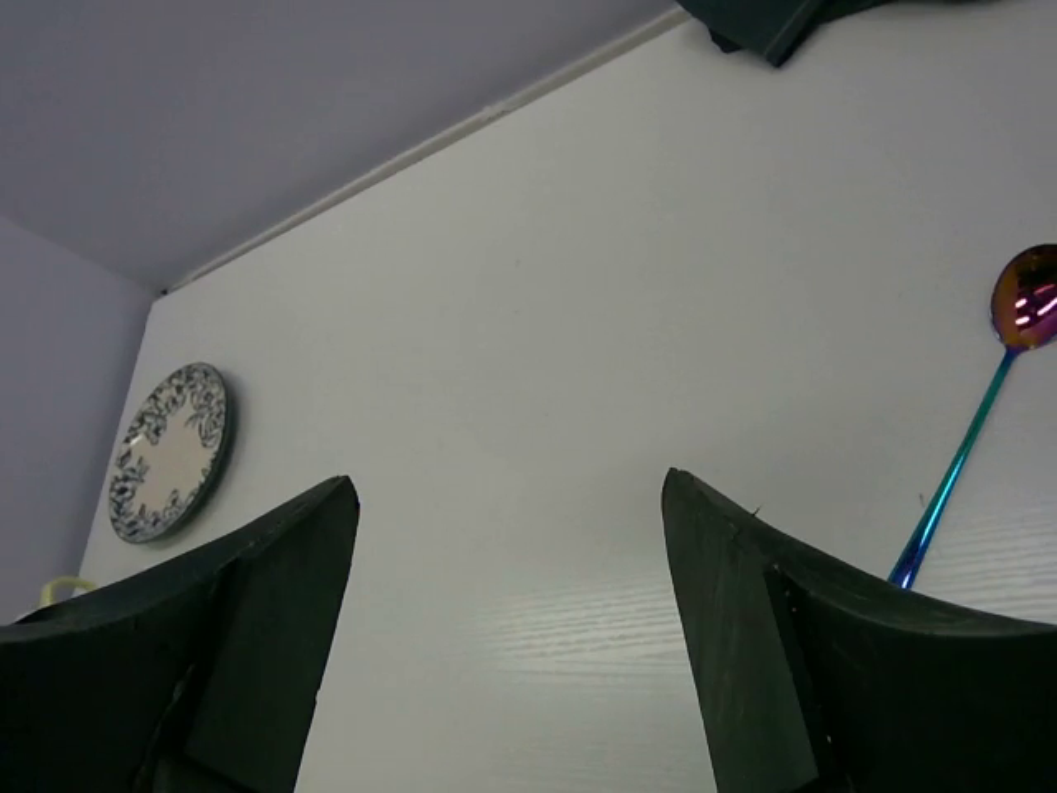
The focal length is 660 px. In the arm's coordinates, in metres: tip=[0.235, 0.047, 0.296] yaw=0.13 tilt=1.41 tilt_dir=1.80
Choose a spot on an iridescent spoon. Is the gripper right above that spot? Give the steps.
Iridescent spoon: at (1026, 289)
Spot straight below the gripper: (796, 641)
Error right in the picture ≈ 0.152 m
Error up in the picture ≈ 0.151 m
Picture right, in the arm's axes = (cos(yaw), sin(yaw)) = (cos(0.13), sin(0.13)) = (0.992, 0.130)
Picture up, in the arm's axes = (-sin(yaw), cos(yaw)) = (-0.130, 0.992)
Move = error right × picture right + error up × picture up = 0.152 × (0.992, 0.130) + 0.151 × (-0.130, 0.992) = (0.131, 0.170) m
Goal = tip + move = (0.235, 0.047) + (0.131, 0.170) = (0.366, 0.217) m
Distance to move = √(0.131² + 0.170²) = 0.215 m
Lined up (within 0.02 m)? 0.215 ≥ 0.02, so no
